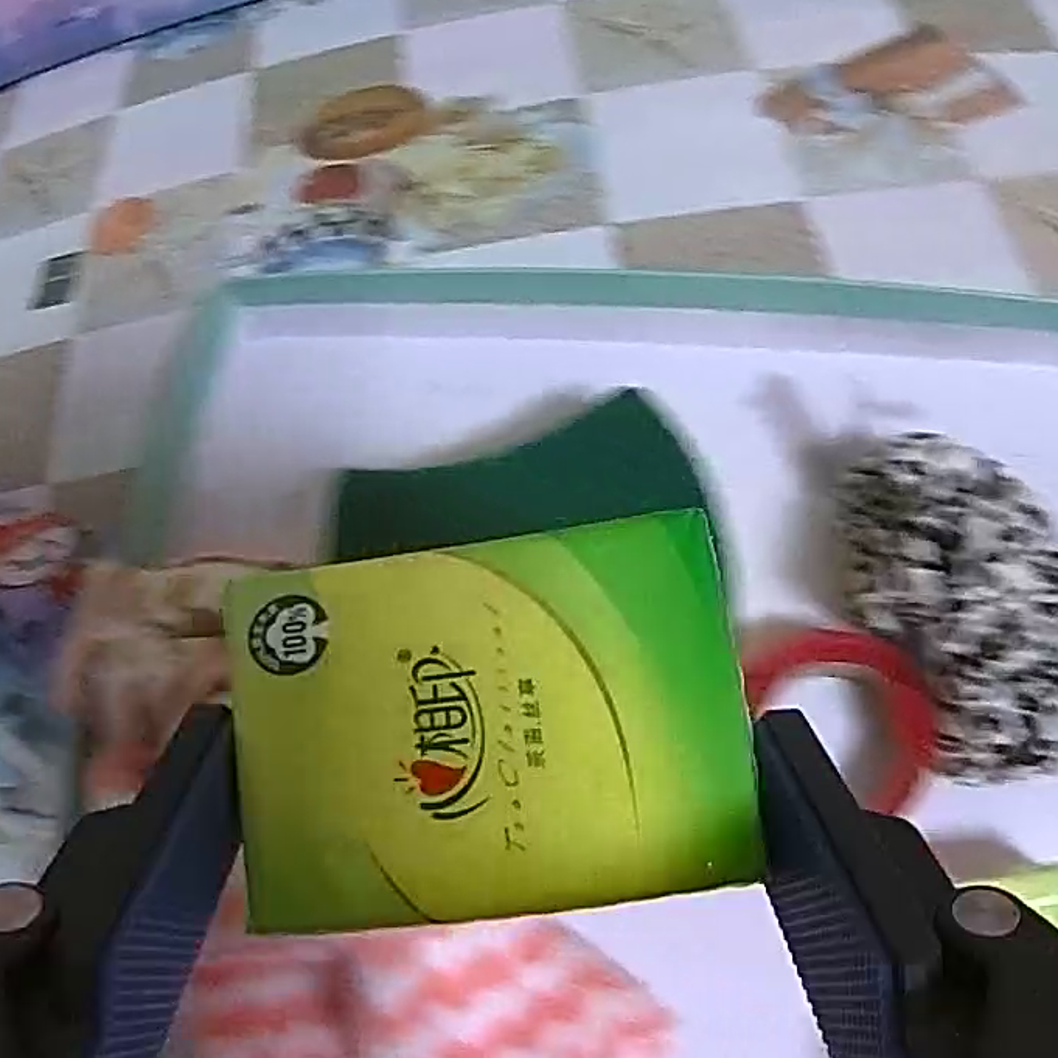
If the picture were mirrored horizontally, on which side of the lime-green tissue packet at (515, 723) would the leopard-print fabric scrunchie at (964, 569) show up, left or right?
left
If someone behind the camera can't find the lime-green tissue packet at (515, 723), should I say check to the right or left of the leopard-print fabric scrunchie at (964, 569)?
left
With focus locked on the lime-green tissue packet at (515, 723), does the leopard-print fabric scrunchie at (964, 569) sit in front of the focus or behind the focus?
behind the focus
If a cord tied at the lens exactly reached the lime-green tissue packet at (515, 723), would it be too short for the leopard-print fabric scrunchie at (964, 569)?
yes
